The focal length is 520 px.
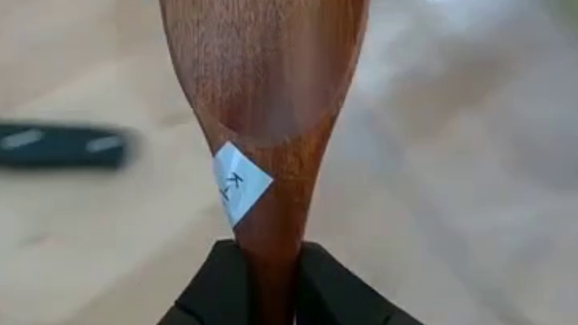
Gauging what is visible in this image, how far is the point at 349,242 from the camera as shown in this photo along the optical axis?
11.57 inches

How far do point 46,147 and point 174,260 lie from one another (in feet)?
0.262

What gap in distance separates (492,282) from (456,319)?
1.56 inches

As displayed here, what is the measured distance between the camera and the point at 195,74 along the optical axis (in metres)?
0.096

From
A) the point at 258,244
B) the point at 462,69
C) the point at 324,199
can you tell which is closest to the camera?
the point at 258,244

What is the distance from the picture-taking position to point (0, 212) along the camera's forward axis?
21.2 cm

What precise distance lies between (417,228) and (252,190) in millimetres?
243

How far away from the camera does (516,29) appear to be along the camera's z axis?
424mm

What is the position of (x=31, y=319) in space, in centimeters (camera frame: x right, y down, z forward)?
(-11.0, 6.7, 20.6)

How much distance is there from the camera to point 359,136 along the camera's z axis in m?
0.319

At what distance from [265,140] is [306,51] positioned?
0.018 metres

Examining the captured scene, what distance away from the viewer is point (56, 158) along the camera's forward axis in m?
0.223

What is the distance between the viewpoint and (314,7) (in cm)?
9.6

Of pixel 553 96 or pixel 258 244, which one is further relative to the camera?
pixel 553 96

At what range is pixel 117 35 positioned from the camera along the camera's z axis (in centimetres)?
26.4

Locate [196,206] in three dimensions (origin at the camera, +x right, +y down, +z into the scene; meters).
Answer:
(-0.047, 0.022, 0.257)

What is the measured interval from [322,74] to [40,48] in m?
0.198

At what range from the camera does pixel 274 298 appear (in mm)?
93

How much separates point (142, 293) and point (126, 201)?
0.044 metres

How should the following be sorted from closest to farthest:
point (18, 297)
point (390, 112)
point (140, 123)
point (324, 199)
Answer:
point (18, 297)
point (140, 123)
point (324, 199)
point (390, 112)

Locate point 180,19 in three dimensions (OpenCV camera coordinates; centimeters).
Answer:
(-2.1, -2.7, 9.6)

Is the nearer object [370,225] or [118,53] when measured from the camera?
[118,53]

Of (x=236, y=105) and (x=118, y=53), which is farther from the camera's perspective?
(x=118, y=53)
